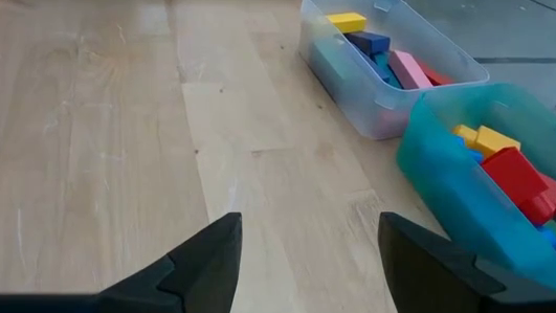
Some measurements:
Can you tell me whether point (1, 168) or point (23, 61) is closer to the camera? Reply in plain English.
Of point (1, 168) and point (23, 61), the shallower in depth is point (1, 168).
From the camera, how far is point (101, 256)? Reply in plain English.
Along the camera's viewing axis, point (101, 256) is 8.3 in out.
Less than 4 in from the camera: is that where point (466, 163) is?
no
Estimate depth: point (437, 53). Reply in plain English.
The scene depth at point (437, 53) is 14.5 in.
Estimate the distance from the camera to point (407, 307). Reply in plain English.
The camera sees point (407, 307) at a depth of 3.4 in.
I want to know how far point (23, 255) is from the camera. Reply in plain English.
The distance from the camera to point (23, 255) is 8.0 in.
